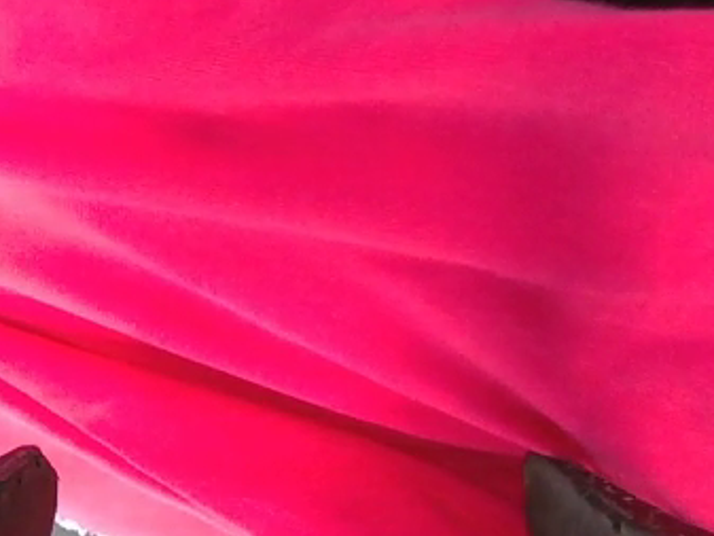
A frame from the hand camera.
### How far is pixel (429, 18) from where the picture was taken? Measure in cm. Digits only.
11.0

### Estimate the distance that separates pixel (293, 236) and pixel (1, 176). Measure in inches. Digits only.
2.4

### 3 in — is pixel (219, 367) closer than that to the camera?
nope

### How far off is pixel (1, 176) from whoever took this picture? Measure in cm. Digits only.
15.5

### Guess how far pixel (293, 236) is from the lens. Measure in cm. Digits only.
13.7

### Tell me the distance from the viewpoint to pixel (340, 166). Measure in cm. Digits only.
12.5

